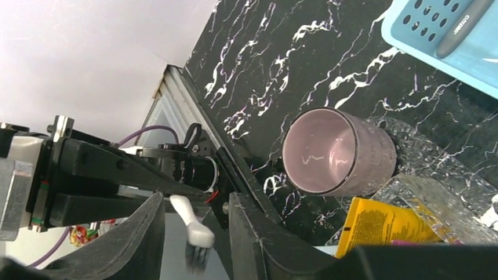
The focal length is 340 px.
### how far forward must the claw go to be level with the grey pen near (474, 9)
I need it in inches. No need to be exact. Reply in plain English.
Ignoring sideways offset, the grey pen near (474, 9) is ahead of the fingertips along the gripper's axis by 8 in.

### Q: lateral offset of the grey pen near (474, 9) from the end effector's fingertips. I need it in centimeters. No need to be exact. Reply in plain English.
To be in line with the grey pen near (474, 9), the fingertips should slide 26 cm right.

